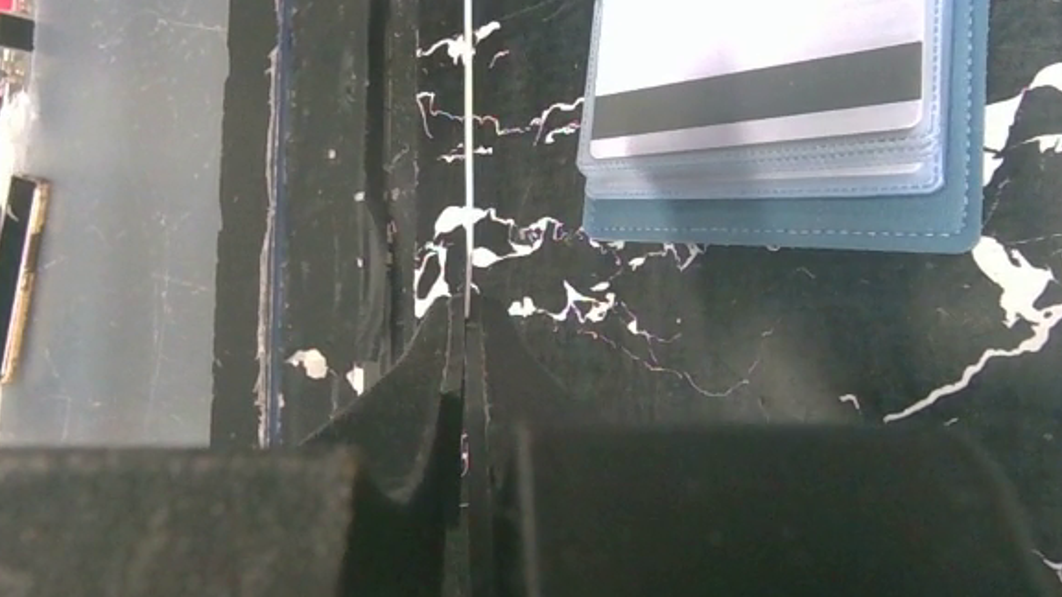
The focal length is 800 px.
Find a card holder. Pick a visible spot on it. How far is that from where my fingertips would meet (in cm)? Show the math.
Where the fingertips would meet: at (468, 313), depth ≈ 14.9 cm
Card holder: at (837, 175), depth ≈ 17.8 cm
Ahead = object depth - fingertip depth = 17.8 - 14.9 = 2.9 cm
Right of the fingertips ≈ 8.2 cm
Down from the fingertips ≈ -2.7 cm
Distance = sqrt(ahead^2 + right^2 + down^2) = sqrt(2.9^2 + 8.2^2 + (-2.7)^2) = 9.1 cm
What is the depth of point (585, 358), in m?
0.238
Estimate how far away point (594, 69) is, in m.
0.230
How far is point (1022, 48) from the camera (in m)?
0.165
